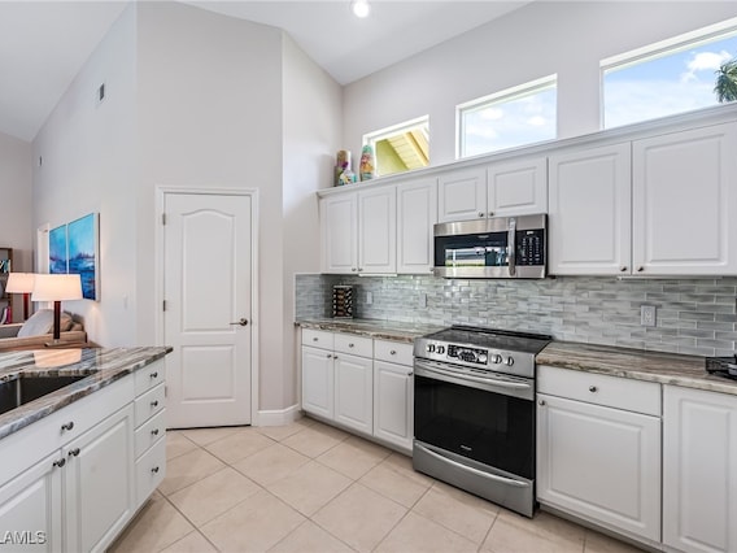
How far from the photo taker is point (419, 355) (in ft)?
8.09

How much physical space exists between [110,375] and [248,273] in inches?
66.0

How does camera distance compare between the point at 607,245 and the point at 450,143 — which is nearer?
the point at 607,245

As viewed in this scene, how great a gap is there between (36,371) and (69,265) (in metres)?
3.51

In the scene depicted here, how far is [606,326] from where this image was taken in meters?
2.33

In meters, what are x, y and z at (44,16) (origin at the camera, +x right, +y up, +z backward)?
(-3.03, 2.44, -3.30)

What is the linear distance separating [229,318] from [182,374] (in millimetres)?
622

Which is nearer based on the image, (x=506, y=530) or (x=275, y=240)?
(x=506, y=530)

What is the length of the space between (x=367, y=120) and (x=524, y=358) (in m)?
2.99

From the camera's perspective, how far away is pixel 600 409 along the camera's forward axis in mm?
1822

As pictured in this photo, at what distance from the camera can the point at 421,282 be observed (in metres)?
3.24

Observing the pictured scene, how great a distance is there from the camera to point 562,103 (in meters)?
2.60

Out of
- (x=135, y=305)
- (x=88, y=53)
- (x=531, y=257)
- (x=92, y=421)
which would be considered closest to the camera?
(x=92, y=421)

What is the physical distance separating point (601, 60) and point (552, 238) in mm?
1353

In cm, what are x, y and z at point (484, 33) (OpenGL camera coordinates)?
(100, 210, -300)

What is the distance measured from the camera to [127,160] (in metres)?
3.14

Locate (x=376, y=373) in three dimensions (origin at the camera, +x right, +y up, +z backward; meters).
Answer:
(0.07, -0.77, -2.78)

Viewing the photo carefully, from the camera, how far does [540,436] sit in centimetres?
200

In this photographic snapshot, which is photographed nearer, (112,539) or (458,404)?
(112,539)

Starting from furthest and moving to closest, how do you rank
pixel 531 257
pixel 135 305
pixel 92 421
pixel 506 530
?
pixel 135 305
pixel 531 257
pixel 506 530
pixel 92 421

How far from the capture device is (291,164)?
3.35m

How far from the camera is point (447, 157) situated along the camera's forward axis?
3210 millimetres

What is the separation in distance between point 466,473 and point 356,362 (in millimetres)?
1129
